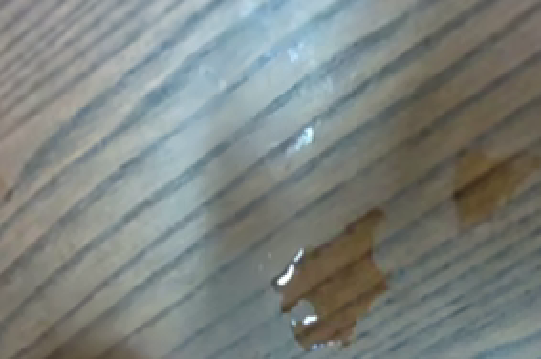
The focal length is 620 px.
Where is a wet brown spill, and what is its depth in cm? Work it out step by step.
Pixel: (335, 275)
Opposite edges: (321, 245), (363, 316)
Span in pixels = √((363 - 321)² + (316 - 245)²) = 82 px
Real span ≈ 2.5 cm
Depth = focal length × real span / span in pixels = 620 × 2.5 / 82 = 18.9 cm
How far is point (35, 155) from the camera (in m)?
0.19
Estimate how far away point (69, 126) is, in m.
0.18
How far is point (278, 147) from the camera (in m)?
0.18
